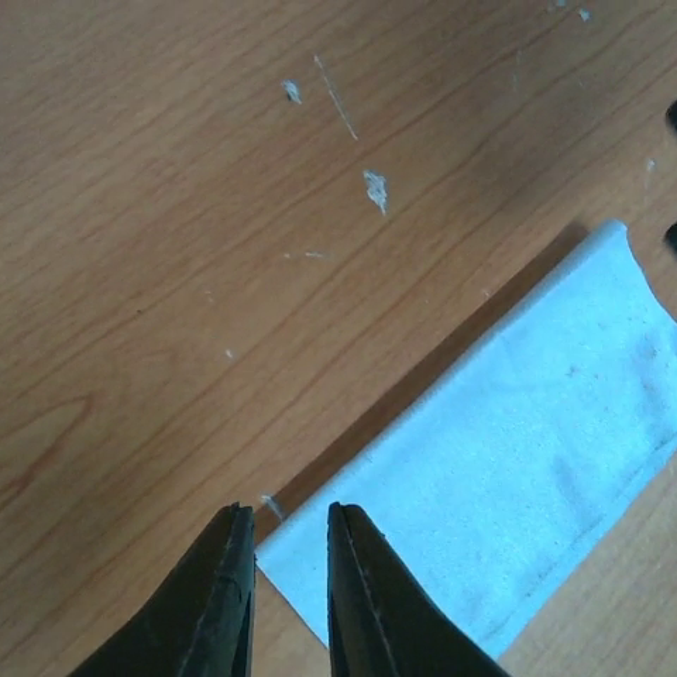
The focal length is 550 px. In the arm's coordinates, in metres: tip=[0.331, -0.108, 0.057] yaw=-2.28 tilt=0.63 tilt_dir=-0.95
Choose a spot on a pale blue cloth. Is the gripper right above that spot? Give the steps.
Pale blue cloth: pixel (495, 483)
Spot straight below the gripper: (259, 508)
Error right in the image ≈ 0.066 m
Error up in the image ≈ 0.005 m
Image right, in the arm's axes = (cos(yaw), sin(yaw)) = (cos(-2.28), sin(-2.28)) = (-0.651, -0.759)
Image up, in the arm's axes = (-sin(yaw), cos(yaw)) = (0.759, -0.651)
Move = error right × image right + error up × image up = 0.066 × (-0.651, -0.759) + 0.005 × (0.759, -0.651) = (-0.039, -0.053) m
Goal = tip + move = (0.331, -0.108) + (-0.039, -0.053) = (0.292, -0.161) m
Distance to move = √((-0.039)² + (-0.053)²) = 0.066 m
Lined up (within 0.02 m)? 0.066 ≥ 0.02, so no
